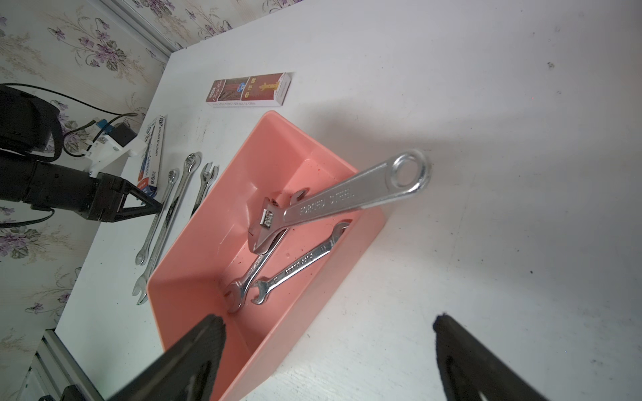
point x=468, y=252 to point x=331, y=348 dist (cm): 15.5
farther from camera (point x=117, y=117 vs point x=225, y=306): point x=117, y=117
measured depth of point x=215, y=221 (cm): 27.4
camera range to point x=244, y=81 (cm): 41.1
point x=331, y=348 depth from viewpoint (cm): 22.5
range to point x=182, y=78 (cm): 56.8
point x=468, y=252 camera distance (cm): 19.6
